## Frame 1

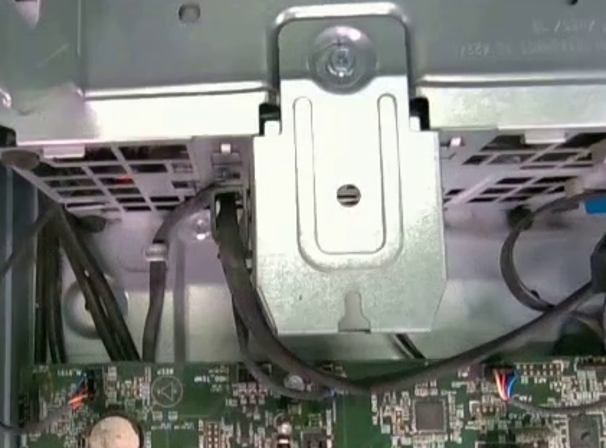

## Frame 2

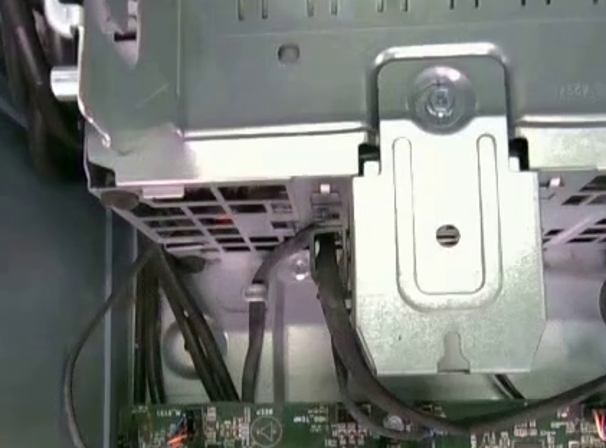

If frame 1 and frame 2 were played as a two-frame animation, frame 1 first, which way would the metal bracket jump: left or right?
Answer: right
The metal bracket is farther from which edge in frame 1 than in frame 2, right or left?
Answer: right
